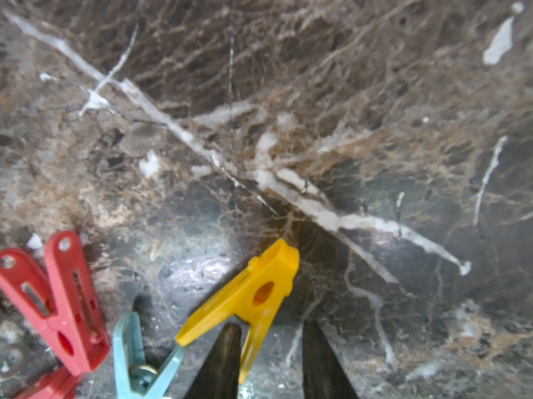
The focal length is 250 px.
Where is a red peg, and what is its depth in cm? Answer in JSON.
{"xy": [57, 301], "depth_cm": 9.4}
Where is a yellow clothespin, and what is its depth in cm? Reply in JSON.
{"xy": [252, 297], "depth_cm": 8.6}
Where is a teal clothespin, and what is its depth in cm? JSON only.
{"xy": [142, 386], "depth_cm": 10.7}
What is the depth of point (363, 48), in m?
0.074
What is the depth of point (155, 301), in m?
0.105
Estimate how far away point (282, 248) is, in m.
0.083
